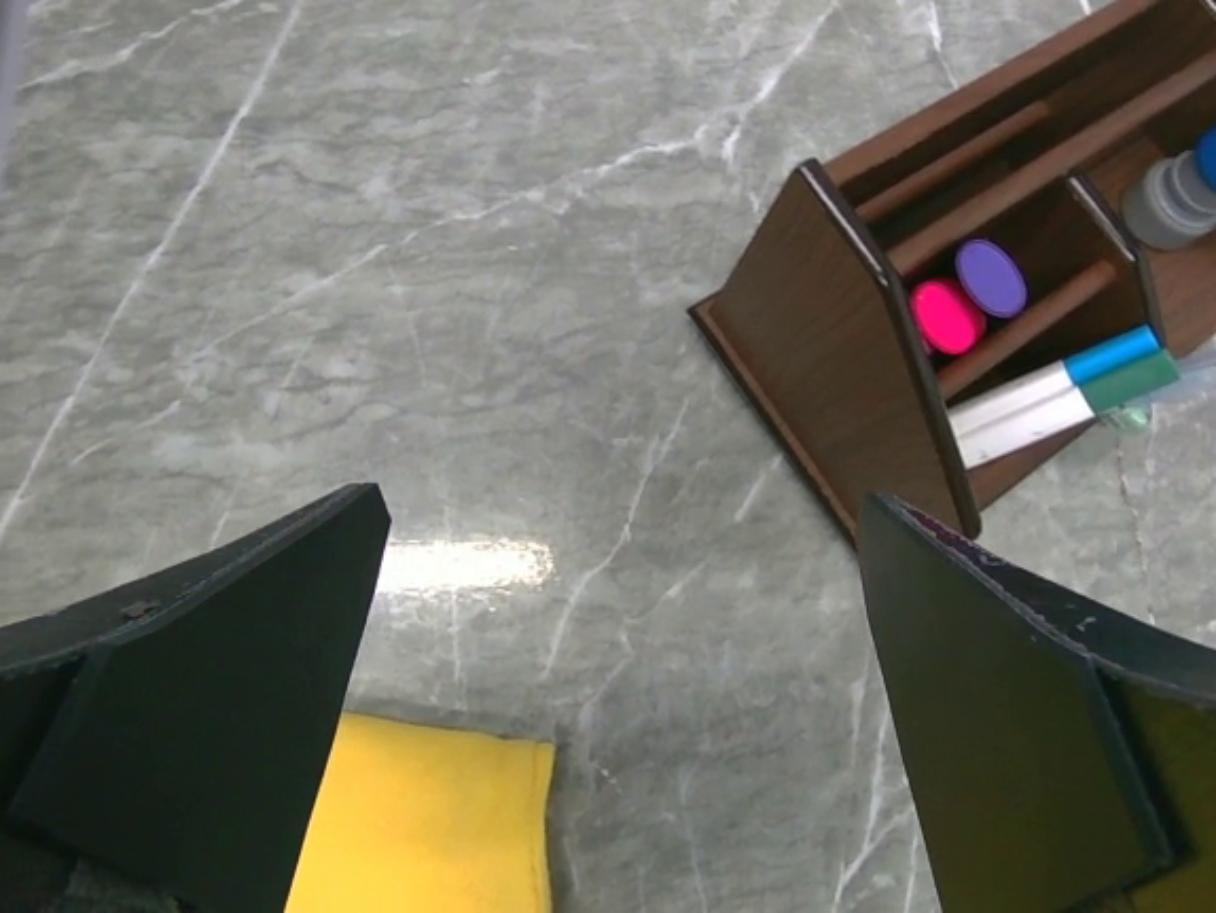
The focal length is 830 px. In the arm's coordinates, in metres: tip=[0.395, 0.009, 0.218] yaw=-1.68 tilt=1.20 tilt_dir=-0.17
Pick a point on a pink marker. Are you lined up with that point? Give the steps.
Pink marker: at (948, 320)
Where the gripper would land if lowered straight down: (560, 602)
Gap right in the picture ≈ 0.117 m
Gap up in the picture ≈ 0.084 m
Picture right, in the arm's axes = (cos(yaw), sin(yaw)) = (cos(-1.68), sin(-1.68)) = (-0.109, -0.994)
Picture up, in the arm's axes = (-sin(yaw), cos(yaw)) = (0.994, -0.109)
Move = gap right × picture right + gap up × picture up = 0.117 × (-0.109, -0.994) + 0.084 × (0.994, -0.109) = (0.071, -0.125) m
Goal = tip + move = (0.395, 0.009) + (0.071, -0.125) = (0.466, -0.116) m
Length of the move = √(0.071² + (-0.125)²) = 0.144 m
Lined up (within 0.02 m)? 0.144 ≥ 0.02, so no
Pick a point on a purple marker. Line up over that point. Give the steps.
Purple marker: at (990, 278)
Where the gripper would land if lowered straight down: (560, 602)
Gap right in the picture ≈ 0.119 m
Gap up in the picture ≈ 0.089 m
Picture right, in the arm's axes = (cos(yaw), sin(yaw)) = (cos(-1.68), sin(-1.68)) = (-0.109, -0.994)
Picture up, in the arm's axes = (-sin(yaw), cos(yaw)) = (0.994, -0.109)
Move = gap right × picture right + gap up × picture up = 0.119 × (-0.109, -0.994) + 0.089 × (0.994, -0.109) = (0.075, -0.128) m
Goal = tip + move = (0.395, 0.009) + (0.075, -0.128) = (0.470, -0.119) m
Length of the move = √(0.075² + (-0.128)²) = 0.148 m
Lined up before the move (within 0.02 m)? 0.148 ≥ 0.02, so no
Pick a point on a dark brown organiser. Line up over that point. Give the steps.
Dark brown organiser: at (850, 251)
Where the gripper would land if lowered straight down: (560, 602)
Gap right in the picture ≈ 0.075 m
Gap up in the picture ≈ 0.095 m
Picture right, in the arm's axes = (cos(yaw), sin(yaw)) = (cos(-1.68), sin(-1.68)) = (-0.109, -0.994)
Picture up, in the arm's axes = (-sin(yaw), cos(yaw)) = (0.994, -0.109)
Move = gap right × picture right + gap up × picture up = 0.075 × (-0.109, -0.994) + 0.095 × (0.994, -0.109) = (0.086, -0.085) m
Goal = tip + move = (0.395, 0.009) + (0.086, -0.085) = (0.481, -0.076) m
Length of the move = √(0.086² + (-0.085)²) = 0.121 m
Lined up before the move (within 0.02 m)? 0.121 ≥ 0.02, so no
